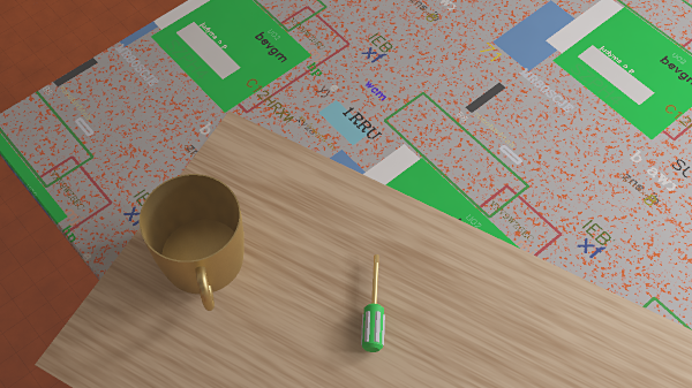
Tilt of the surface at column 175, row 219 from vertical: 6 deg
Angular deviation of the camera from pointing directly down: 31 deg
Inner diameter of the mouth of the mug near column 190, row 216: 9.7 centimetres
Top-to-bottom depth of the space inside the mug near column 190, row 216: 8.2 centimetres
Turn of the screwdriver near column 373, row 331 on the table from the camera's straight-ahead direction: 2 deg
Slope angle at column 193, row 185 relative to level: 89 deg
